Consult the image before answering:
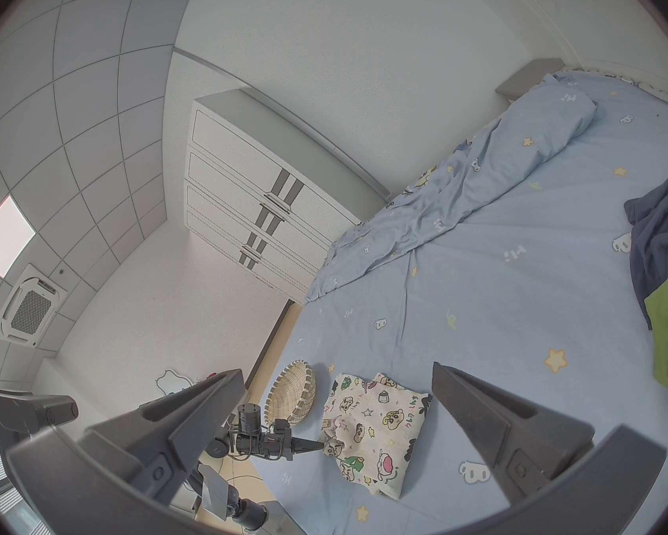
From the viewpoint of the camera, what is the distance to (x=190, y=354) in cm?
272.4

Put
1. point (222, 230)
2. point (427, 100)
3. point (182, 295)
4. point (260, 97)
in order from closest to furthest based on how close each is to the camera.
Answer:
point (427, 100) < point (260, 97) < point (222, 230) < point (182, 295)

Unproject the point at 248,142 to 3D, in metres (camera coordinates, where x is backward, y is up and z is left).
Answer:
(-1.195, 0.843, 0.577)

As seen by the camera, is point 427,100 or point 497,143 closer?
point 497,143

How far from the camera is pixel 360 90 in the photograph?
1.167 metres

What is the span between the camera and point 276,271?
88.71 inches

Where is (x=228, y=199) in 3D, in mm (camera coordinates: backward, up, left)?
(-1639, 599, 927)

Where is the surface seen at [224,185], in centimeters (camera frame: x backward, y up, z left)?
(-153.4, 69.3, 92.5)

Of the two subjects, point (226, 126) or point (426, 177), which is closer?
point (426, 177)

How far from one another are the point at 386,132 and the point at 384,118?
0.106m

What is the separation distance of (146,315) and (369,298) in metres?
3.700

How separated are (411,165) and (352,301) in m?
1.252

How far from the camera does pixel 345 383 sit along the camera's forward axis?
1.772ft

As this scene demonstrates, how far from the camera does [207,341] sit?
2.963 m

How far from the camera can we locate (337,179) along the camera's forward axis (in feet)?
4.823

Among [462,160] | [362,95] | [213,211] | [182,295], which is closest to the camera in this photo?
[462,160]

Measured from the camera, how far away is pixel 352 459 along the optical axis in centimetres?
30.7

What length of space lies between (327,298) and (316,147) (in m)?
1.217

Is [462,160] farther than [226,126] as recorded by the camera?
No

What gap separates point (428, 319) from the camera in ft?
1.531

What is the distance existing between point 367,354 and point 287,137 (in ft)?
5.058

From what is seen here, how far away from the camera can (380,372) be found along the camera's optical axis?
18.93 inches

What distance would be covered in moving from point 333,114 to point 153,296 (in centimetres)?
368.9
